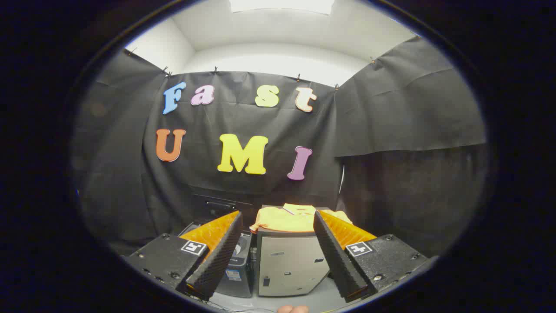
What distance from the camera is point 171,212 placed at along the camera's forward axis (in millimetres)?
899

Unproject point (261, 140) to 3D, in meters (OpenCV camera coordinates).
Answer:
(-0.149, -0.154, 1.011)

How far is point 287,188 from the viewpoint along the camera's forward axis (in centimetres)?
105.8

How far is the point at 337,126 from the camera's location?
1119 millimetres

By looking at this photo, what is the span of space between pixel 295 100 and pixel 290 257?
123.4cm

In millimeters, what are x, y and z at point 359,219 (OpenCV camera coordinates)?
(502, 452, 722)

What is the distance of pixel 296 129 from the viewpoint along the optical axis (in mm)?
1085

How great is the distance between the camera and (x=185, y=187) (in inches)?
36.96

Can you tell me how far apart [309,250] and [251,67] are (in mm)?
1573

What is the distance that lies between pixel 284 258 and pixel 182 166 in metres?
1.041

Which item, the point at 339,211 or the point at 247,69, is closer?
the point at 339,211

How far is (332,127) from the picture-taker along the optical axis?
1.136 m

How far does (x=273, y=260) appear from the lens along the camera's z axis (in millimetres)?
404

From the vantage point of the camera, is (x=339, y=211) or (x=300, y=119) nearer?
(x=339, y=211)

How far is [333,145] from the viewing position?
43.71 inches

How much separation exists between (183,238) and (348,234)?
0.130m

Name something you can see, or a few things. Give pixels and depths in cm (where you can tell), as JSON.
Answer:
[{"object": "dark washing machine", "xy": [237, 265]}, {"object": "folded yellow polo shirt", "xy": [289, 218], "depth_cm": 53.8}, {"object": "pale grey cabinet", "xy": [289, 265]}]

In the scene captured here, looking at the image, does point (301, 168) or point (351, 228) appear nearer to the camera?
point (351, 228)
